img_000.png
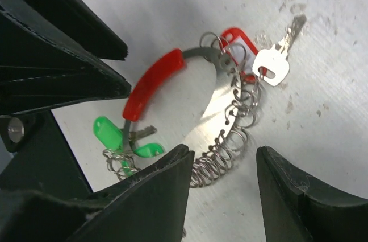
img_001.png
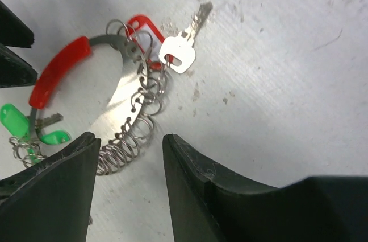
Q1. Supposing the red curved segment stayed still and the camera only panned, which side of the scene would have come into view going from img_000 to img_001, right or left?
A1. right

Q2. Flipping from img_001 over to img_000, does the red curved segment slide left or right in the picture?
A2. right

